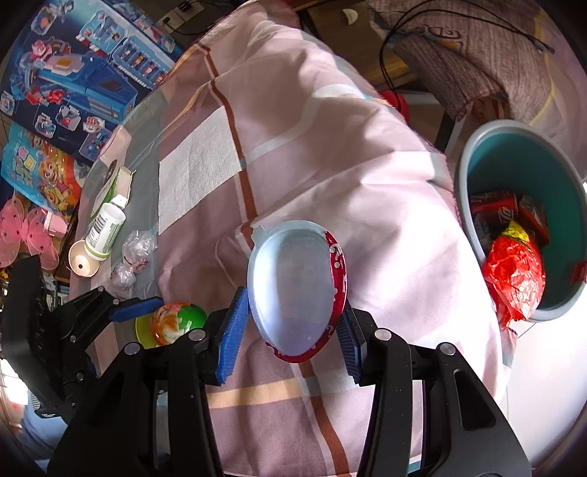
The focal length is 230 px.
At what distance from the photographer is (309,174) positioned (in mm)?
166

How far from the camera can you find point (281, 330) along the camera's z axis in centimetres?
11.0

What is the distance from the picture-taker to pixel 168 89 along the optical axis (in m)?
0.378

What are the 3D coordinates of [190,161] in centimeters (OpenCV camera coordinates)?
(-12.4, -9.3, 25.1)

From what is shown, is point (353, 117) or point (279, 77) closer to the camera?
point (353, 117)

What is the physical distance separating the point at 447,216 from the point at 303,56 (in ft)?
0.629

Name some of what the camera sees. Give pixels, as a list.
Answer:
- teal bin (510, 162)
- red wrapper (514, 272)

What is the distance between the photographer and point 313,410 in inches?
4.65

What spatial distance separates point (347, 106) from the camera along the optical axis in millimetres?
144

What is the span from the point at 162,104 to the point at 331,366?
0.566 metres

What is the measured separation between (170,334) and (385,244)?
0.569ft

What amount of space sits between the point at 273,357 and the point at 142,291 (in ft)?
0.638

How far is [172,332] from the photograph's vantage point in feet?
0.509

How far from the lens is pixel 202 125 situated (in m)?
0.268

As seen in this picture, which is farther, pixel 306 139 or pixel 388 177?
pixel 306 139

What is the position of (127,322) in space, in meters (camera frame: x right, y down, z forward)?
(-0.222, 0.118, 0.233)

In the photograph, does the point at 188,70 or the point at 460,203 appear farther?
the point at 188,70

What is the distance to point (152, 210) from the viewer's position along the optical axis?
10.50 inches
